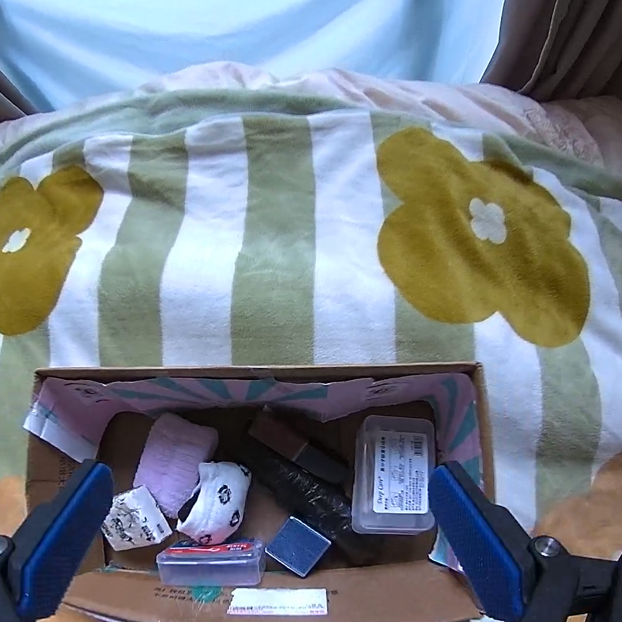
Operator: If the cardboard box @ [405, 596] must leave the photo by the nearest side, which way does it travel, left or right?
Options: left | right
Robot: right
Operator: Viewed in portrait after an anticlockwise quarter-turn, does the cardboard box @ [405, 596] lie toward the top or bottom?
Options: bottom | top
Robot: top
